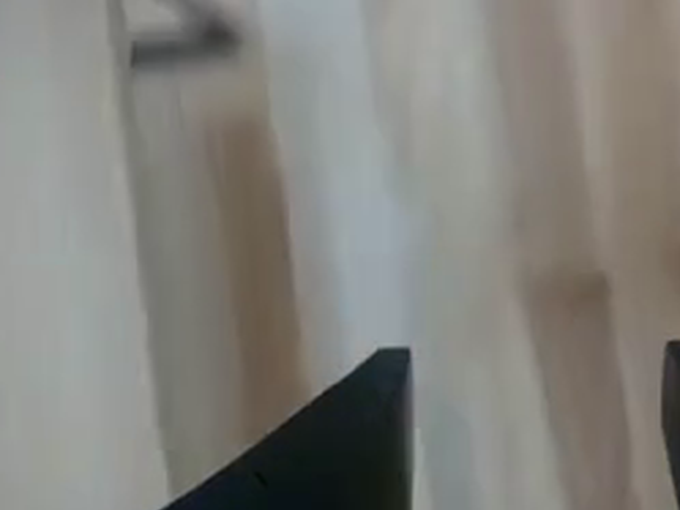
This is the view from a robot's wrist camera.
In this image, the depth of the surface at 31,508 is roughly 9.4 inches.
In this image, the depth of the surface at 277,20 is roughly 14.9 inches.
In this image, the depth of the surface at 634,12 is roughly 14.1 inches.
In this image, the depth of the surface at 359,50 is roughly 14.7 inches.
